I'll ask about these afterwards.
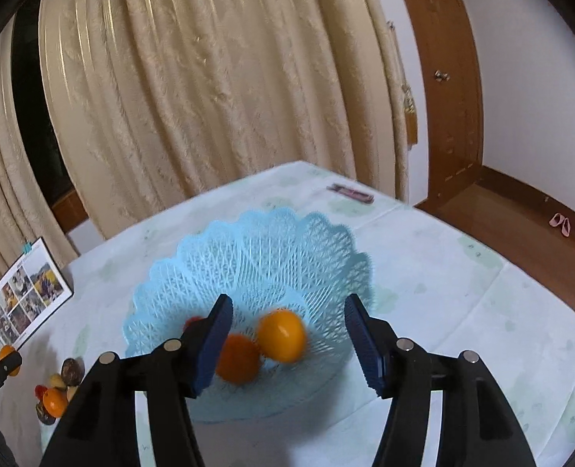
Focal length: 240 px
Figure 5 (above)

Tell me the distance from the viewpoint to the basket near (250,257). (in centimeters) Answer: Roughly 26.2 centimetres.
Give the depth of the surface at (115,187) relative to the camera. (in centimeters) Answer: The surface at (115,187) sits about 57.3 centimetres away.
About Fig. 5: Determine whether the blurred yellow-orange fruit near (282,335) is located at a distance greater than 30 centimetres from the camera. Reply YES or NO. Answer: NO
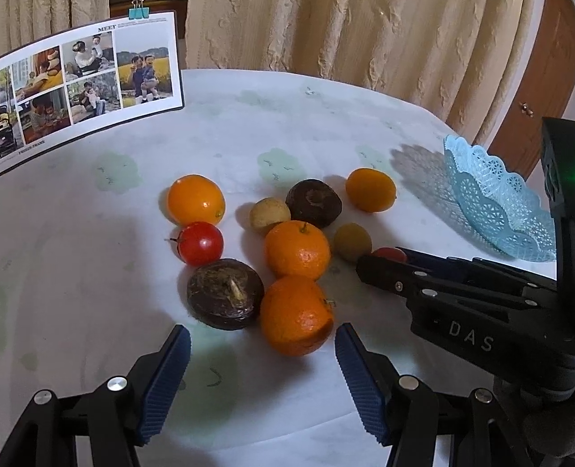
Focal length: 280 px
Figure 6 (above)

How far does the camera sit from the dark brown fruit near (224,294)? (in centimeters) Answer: I'd estimate 12.4 centimetres.
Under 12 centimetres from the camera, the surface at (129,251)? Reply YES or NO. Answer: NO
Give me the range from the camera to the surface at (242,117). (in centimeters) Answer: Its depth is about 31.6 centimetres.
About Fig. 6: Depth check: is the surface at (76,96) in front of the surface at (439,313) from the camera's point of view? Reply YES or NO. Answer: NO
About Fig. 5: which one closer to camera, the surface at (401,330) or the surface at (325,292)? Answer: The surface at (401,330) sits closer.
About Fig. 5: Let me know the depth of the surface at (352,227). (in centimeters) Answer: 29.5 centimetres or so.
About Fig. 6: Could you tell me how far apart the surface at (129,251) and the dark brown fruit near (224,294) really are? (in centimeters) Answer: That's roughly 8.1 centimetres.
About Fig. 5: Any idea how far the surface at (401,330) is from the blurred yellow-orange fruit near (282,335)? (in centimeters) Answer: I get 9.7 centimetres.
